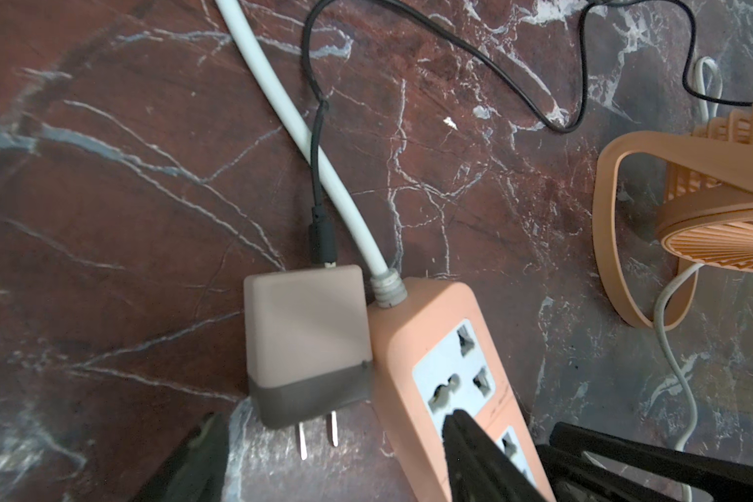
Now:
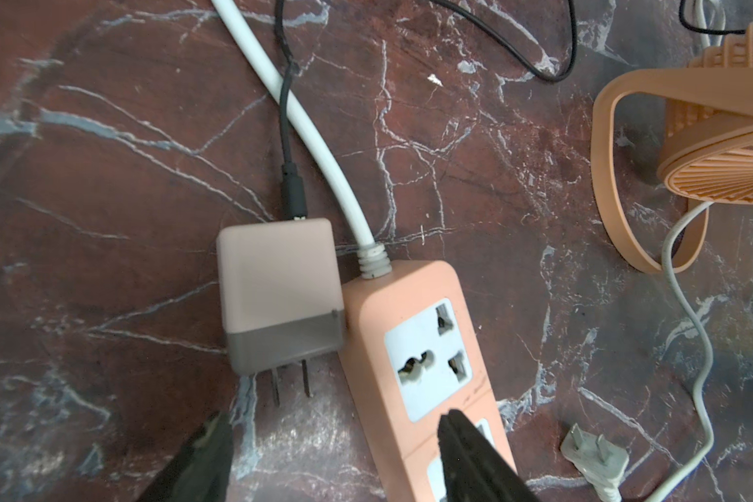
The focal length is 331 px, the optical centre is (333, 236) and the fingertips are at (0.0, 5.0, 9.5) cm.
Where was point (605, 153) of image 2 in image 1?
[607, 209]
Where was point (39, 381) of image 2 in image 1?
[10, 422]
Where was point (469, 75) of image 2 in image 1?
[484, 120]
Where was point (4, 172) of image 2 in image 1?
out of view
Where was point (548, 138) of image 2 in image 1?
[554, 188]
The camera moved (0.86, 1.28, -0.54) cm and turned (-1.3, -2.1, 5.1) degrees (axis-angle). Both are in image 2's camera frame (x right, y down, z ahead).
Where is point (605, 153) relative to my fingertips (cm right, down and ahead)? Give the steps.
Same point in image 1: (607, 209)
Lens distortion: small, but non-square pixels can throw off triangulation
Depth by eye ≈ 22.1 cm
Right of the camera ≈ 18.2 cm
Down from the camera ≈ -5.2 cm
Offset = (right, down, depth) - fingertips = (18.2, -5.2, 22.1) - (0.0, 5.0, 9.5) = (18.2, -10.2, 12.6) cm
Would closing now pinch that exact spot? no
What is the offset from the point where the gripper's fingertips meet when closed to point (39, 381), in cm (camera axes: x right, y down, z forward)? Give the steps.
Same point in image 1: (10, 422)
Lens distortion: small
Corrected for the turn = (10, 422) rotated by (1.3, 2.1, -5.1) degrees = (53, 432)
Parallax in y = 432 - 381 = 51 px
Pixels from centre = 432 - 236 = 196 px
Depth = (focal length × move down - pixels from centre × move ahead) / parallax = (331 × 1.28 - 196 × (-0.54)) / 51 = (423.68 - (-105.84)) / 51 = 529.52 / 51 = 10.4 cm
Right of the camera ≈ -9.3 cm
Down from the camera ≈ 4.3 cm
Offset = (right, down, depth) - fingertips = (-9.3, 4.3, 10.4) - (0.0, 5.0, 9.5) = (-9.3, -0.7, 0.9) cm
Would closing now pinch that exact spot? no
